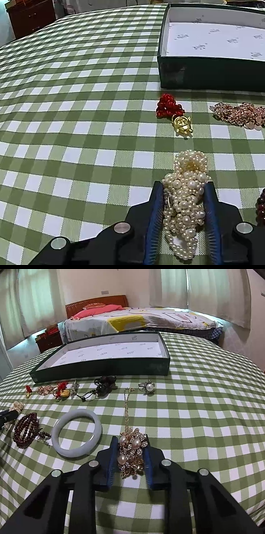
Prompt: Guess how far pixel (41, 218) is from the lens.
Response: 13.0 cm

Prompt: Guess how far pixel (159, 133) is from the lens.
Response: 16.3 cm

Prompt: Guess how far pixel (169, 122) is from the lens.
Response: 17.0 cm

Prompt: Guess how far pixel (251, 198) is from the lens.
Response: 11.4 cm

